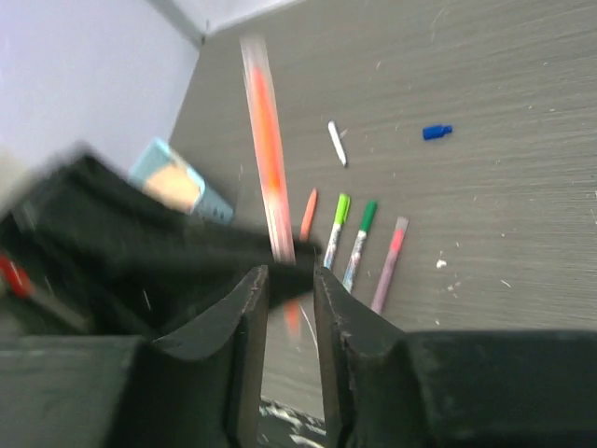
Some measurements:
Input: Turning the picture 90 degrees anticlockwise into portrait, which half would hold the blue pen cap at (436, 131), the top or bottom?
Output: top
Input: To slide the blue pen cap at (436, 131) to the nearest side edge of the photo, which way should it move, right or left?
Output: right
